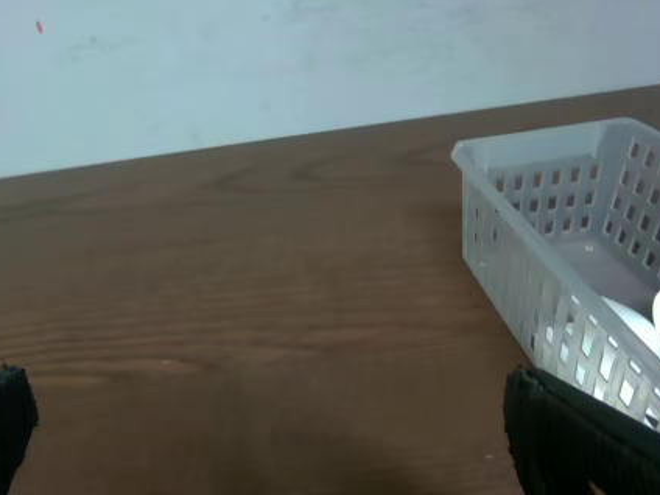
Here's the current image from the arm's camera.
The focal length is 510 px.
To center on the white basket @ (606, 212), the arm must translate right.
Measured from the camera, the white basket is 36.1 centimetres away.
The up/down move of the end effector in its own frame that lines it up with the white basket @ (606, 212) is 8.4 centimetres down.
